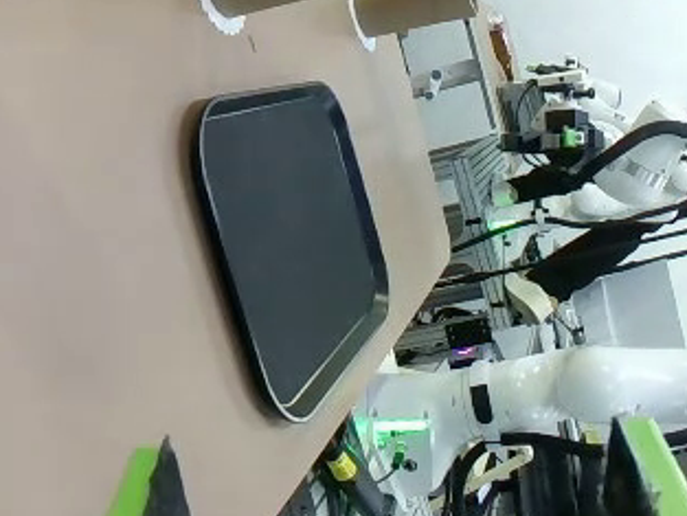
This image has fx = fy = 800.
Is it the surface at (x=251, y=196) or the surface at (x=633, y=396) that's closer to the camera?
surface at (x=251, y=196)

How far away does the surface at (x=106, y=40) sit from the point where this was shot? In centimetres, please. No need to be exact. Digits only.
48

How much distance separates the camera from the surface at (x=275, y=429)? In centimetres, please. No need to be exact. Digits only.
60

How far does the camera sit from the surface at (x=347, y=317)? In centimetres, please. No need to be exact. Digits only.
79

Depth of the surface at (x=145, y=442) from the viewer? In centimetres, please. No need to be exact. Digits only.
45

